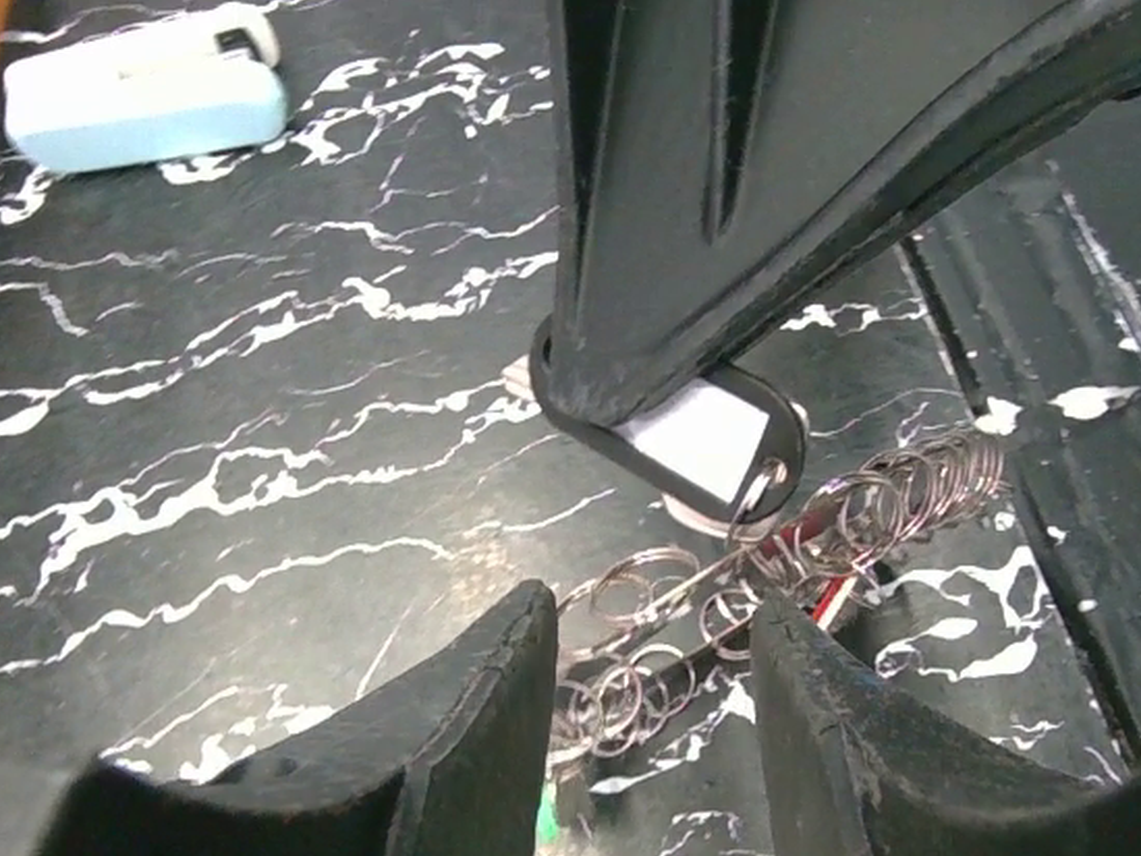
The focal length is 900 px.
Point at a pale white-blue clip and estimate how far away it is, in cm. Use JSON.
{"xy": [152, 94], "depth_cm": 35.0}
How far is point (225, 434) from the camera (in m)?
0.326
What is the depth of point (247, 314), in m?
0.344
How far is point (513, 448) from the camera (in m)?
0.320
